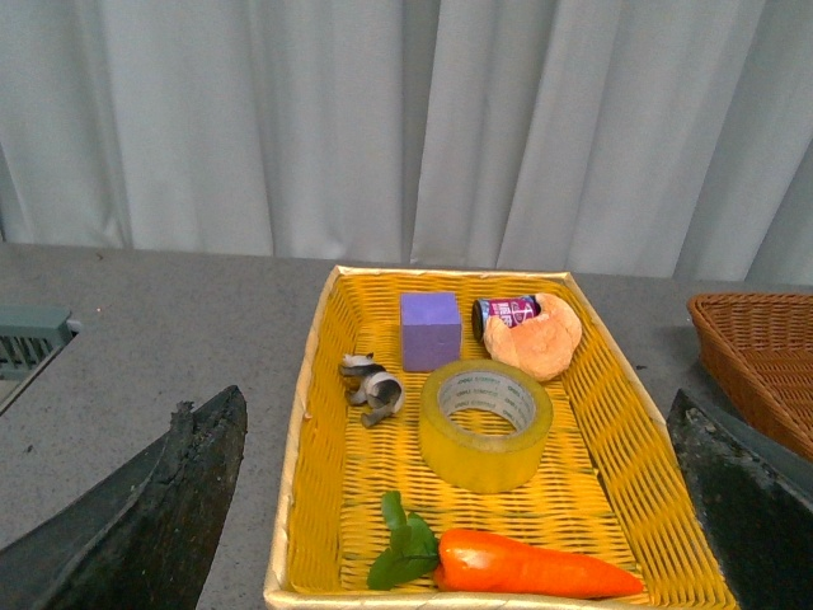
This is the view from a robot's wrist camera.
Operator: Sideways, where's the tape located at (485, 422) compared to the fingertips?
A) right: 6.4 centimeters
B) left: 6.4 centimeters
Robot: A)
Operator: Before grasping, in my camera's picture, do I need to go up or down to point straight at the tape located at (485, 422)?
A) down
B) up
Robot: A)
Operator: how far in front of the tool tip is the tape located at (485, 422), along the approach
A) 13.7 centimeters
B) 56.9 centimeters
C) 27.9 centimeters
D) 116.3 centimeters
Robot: C)
